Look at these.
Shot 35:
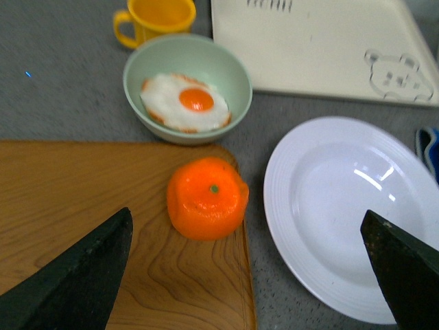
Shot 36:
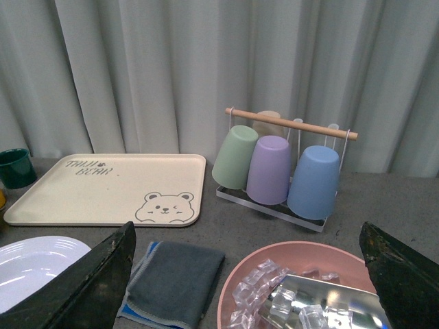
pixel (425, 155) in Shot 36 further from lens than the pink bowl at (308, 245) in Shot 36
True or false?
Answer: true
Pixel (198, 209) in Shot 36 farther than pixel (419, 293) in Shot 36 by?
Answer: around 47.4 centimeters
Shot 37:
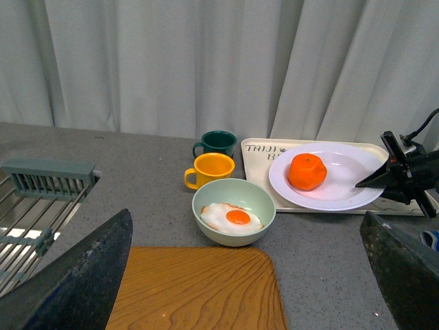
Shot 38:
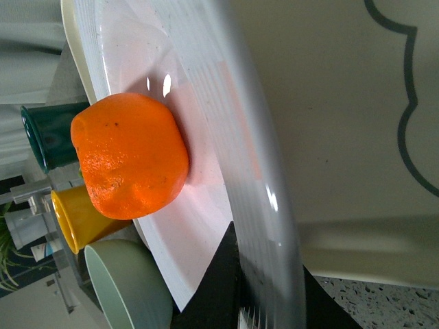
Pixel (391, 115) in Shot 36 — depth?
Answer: around 62.5 centimeters
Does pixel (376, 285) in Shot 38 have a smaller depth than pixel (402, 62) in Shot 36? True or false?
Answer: true
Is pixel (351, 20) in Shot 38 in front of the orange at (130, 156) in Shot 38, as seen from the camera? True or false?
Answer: true
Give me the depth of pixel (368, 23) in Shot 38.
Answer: around 8.7 centimeters
